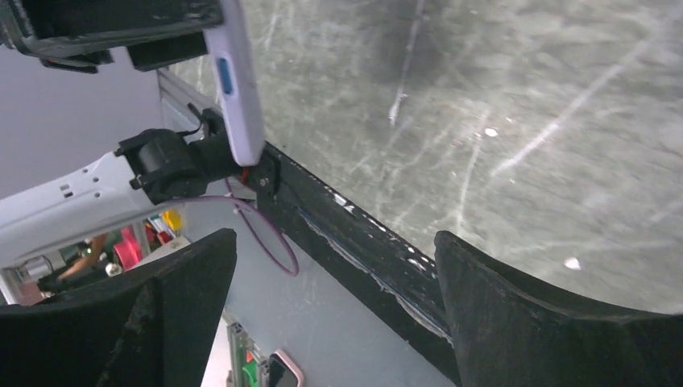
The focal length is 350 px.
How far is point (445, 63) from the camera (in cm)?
25.9
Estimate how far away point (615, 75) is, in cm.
19.1
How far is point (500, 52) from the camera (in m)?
0.229
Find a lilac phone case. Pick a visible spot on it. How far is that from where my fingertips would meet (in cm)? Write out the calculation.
Where the fingertips would meet: at (334, 236), depth ≈ 14.9 cm
Lilac phone case: at (226, 38), depth ≈ 17.6 cm
Forward = object depth − fingertip depth = 17.6 − 14.9 = 2.7 cm
Right of the fingertips ≈ -5.6 cm
Down from the fingertips ≈ -9.6 cm
Distance = √(forward² + right² + down²) = √(2.7² + (-5.6)² + (-9.6)²) = 11.4 cm
